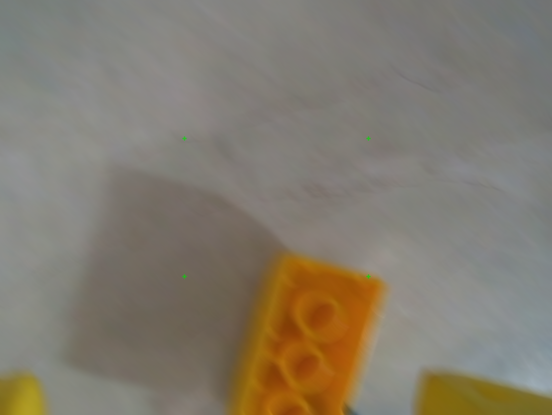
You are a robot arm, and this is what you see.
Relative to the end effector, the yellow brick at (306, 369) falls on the right.
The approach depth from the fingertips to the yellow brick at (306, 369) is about 3.2 centimetres.
